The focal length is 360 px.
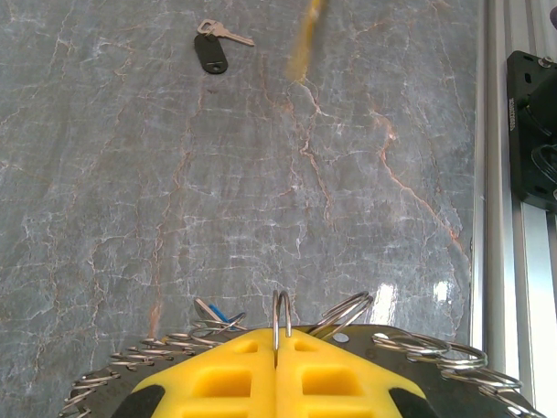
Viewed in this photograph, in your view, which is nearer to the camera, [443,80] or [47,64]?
[47,64]

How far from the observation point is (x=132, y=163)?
0.249 m

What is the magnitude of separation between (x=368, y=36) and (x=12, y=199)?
347 millimetres

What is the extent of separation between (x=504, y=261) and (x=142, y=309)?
0.839ft

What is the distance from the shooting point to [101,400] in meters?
0.125

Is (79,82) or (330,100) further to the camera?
(330,100)

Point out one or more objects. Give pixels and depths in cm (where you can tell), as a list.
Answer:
- brass key (210, 27): 33.2 cm
- keyring (464, 363)

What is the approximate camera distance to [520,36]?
42.7 cm

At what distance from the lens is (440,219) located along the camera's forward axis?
0.900 feet

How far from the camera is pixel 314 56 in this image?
0.341m

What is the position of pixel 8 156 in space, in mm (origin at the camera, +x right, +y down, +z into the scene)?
(-179, -35, 233)

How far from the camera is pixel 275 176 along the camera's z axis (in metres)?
0.266

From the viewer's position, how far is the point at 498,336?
0.239 meters

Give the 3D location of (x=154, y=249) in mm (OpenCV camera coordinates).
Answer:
(-78, 25, 222)

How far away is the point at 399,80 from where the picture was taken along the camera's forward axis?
347mm

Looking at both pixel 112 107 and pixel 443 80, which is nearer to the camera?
pixel 112 107

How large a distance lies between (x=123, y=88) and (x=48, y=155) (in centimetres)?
7.9

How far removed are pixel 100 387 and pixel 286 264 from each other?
13.0cm
